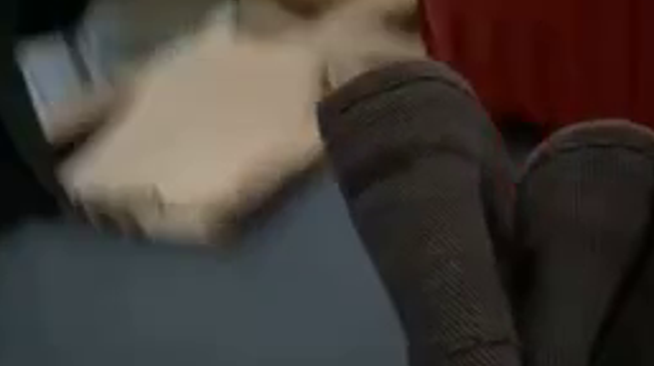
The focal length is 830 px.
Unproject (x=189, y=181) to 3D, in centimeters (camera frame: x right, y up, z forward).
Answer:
(-9.0, 0.0, 56.8)

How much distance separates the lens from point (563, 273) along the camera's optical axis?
9.9 cm

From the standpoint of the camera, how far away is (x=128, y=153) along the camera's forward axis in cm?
61.5

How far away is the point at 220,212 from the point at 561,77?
0.228 m

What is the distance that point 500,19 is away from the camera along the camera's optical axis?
498 mm

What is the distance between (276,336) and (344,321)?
0.123ft

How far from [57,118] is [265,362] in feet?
1.285

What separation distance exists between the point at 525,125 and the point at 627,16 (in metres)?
0.141

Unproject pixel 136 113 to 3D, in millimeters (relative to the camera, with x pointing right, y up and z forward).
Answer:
(-144, 52, 665)

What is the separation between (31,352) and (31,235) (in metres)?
0.136

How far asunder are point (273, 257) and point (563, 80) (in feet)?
0.665

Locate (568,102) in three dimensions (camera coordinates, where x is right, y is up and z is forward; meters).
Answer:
(0.145, 0.048, 0.489)

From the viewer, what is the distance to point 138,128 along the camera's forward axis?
64.6 centimetres

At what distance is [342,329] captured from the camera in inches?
17.02

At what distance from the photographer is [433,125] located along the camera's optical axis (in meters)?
0.103

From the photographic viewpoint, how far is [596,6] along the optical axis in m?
0.443

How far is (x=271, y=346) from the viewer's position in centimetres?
43.2

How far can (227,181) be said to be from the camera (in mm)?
560
